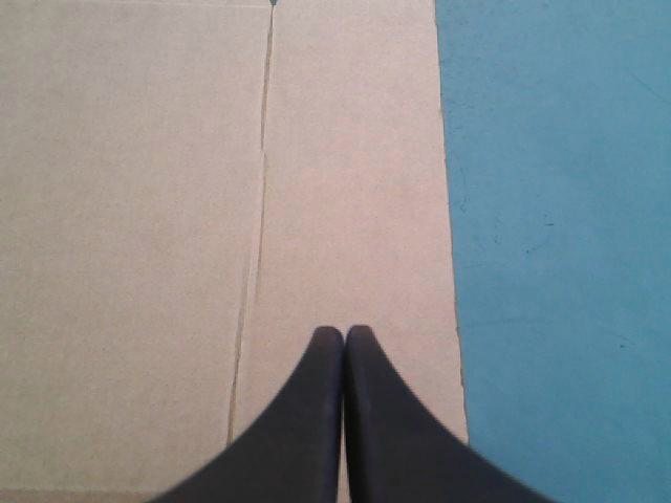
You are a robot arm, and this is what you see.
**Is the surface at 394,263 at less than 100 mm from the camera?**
Nope

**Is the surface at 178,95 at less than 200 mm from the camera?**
Nope

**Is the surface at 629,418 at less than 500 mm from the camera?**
Yep

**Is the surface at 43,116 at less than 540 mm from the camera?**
Yep

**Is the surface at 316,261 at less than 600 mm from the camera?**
Yep

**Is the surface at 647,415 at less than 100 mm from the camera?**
Nope

